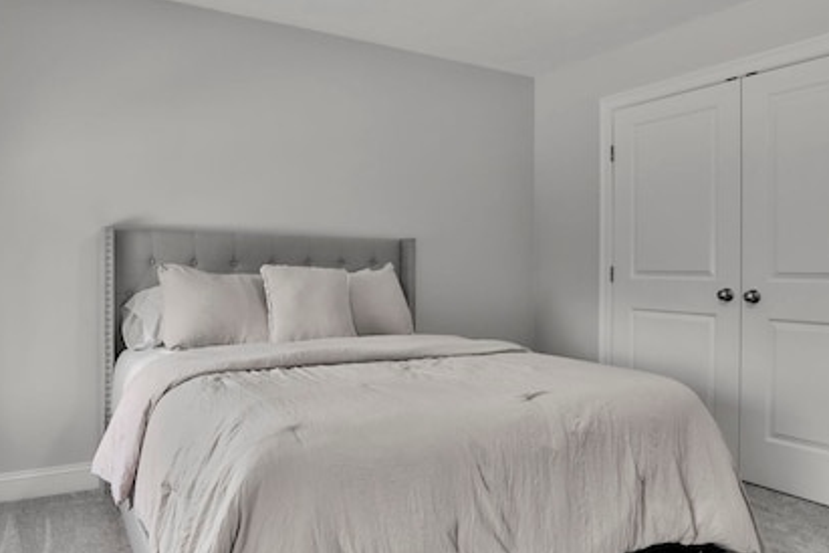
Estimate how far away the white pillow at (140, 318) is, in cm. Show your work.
Endpoints: (143, 289), (142, 350)
Physical span ≈ 25.9 cm
Span in the image = √((143 - 142)² + (350 - 289)²) = 61 px
Focal length ≈ 640 px
Depth = focal length × physical span / span in the image = 640 × 25.9 / 61 = 271.7 cm
